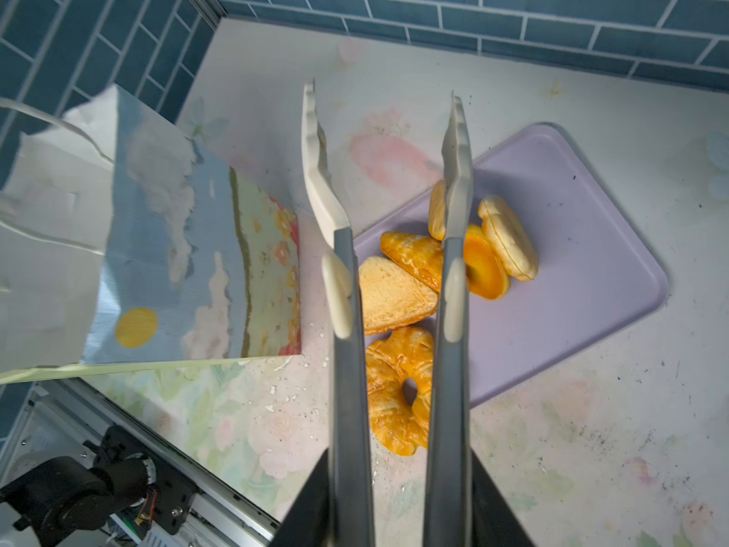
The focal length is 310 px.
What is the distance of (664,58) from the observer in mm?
361

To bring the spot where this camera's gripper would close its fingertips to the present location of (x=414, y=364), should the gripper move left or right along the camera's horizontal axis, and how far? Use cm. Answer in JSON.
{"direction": "right", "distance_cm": 5.6}

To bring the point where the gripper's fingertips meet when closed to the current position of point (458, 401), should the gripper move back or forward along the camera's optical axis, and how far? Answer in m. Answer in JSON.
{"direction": "back", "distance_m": 0.022}

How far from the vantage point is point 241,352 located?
360 mm

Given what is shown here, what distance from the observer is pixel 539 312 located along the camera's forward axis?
0.370 metres

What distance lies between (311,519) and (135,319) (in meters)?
0.253

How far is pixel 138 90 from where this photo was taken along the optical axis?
24.70 inches

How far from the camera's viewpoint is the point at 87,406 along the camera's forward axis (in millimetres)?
591

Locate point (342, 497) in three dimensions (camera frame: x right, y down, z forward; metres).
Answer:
(-0.004, 0.045, 0.065)

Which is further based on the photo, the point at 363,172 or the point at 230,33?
the point at 230,33

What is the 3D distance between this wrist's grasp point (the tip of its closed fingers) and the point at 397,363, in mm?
295

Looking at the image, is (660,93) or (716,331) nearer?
(716,331)

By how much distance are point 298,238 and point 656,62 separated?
538mm

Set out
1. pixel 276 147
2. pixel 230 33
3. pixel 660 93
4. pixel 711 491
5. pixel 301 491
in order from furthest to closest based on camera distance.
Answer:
pixel 230 33
pixel 276 147
pixel 660 93
pixel 711 491
pixel 301 491

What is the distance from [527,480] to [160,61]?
891mm

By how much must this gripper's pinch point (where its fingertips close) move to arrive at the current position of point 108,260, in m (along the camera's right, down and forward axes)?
(-0.190, -0.062, 0.149)

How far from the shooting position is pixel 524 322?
374mm

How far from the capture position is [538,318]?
1.211ft

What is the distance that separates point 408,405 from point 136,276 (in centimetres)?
30.2

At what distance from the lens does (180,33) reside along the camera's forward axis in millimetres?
658

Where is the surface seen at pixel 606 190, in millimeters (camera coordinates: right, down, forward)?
(314, -101, 373)

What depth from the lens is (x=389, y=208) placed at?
469 mm

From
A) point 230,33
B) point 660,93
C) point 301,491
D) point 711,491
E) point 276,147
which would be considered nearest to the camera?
point 301,491

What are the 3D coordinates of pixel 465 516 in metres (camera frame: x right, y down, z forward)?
(0.022, 0.048, 0.062)

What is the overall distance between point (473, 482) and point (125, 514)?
66.4cm

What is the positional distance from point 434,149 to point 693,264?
352 mm

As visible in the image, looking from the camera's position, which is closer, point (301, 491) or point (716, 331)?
point (301, 491)
